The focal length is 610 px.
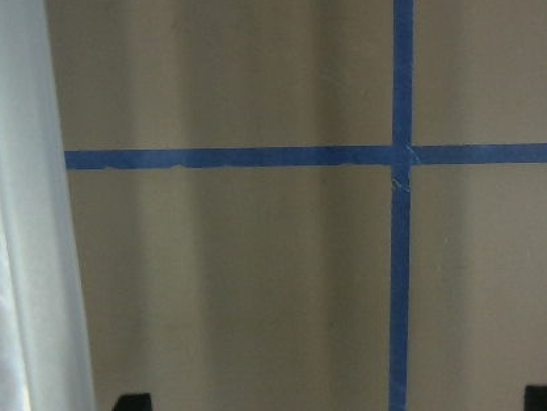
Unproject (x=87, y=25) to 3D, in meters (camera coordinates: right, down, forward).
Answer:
(-0.092, -0.089, 0.301)

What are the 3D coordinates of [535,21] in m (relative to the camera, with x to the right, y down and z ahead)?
(0.130, -0.091, 0.297)

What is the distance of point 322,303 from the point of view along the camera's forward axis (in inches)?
13.03

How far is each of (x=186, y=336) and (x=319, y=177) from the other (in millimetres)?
113

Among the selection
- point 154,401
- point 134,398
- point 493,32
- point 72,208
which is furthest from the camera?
point 154,401

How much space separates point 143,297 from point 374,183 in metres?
0.137

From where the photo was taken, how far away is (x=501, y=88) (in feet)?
0.998

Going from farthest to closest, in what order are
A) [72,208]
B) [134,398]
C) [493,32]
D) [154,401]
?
[154,401] → [72,208] → [493,32] → [134,398]

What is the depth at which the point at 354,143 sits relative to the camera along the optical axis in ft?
1.023

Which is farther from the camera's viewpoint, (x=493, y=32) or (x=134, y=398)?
(x=493, y=32)

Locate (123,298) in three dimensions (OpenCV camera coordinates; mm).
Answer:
(-80, 50, 332)

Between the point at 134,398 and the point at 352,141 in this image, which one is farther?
the point at 352,141

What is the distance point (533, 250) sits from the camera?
1.058 ft

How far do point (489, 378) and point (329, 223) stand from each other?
12.6 centimetres

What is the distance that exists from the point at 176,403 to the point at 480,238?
0.622 ft

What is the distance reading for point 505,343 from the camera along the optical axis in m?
0.334

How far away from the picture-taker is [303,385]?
0.341 meters

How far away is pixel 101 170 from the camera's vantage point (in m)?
0.317

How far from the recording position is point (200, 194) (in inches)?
12.55

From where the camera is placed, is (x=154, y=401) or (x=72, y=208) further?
(x=154, y=401)

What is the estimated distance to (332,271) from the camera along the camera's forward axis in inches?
12.86

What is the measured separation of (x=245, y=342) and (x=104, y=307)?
79 millimetres

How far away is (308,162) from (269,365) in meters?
0.115
